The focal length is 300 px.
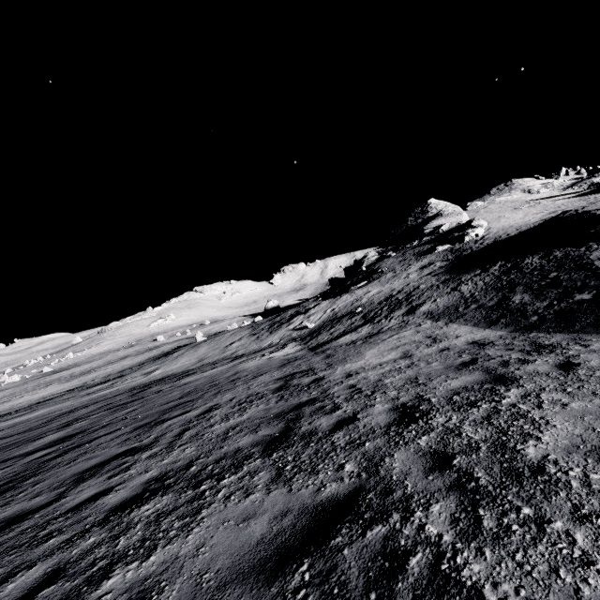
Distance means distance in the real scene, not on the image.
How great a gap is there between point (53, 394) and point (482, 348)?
138ft

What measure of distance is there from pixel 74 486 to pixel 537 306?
1461 cm

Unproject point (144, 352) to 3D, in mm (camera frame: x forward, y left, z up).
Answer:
(56188, 29059, -9745)

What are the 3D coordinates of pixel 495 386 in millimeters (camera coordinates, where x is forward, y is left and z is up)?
(5082, -3311, -1469)

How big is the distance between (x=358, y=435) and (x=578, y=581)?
112 inches

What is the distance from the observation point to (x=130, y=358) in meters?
51.3

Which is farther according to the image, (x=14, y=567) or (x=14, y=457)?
(x=14, y=457)

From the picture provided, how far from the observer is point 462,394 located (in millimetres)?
5066

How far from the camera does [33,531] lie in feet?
13.5

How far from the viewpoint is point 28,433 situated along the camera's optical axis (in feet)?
45.8

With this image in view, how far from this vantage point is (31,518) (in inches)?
179

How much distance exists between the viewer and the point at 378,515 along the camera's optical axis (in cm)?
261

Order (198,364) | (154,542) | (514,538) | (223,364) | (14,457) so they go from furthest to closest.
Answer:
1. (198,364)
2. (223,364)
3. (14,457)
4. (154,542)
5. (514,538)

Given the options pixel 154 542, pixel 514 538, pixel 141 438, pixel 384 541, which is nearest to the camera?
pixel 514 538

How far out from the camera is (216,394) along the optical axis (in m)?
10.6

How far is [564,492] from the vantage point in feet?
7.64

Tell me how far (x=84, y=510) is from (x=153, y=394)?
38.9 feet

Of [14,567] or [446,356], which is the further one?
[446,356]

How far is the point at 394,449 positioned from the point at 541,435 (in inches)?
61.3

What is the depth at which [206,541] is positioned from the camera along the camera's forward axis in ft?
9.47

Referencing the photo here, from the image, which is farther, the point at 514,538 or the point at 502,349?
the point at 502,349

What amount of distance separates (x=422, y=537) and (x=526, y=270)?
18560 mm

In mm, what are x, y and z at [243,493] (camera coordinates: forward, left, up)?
(3602, 681, -2324)
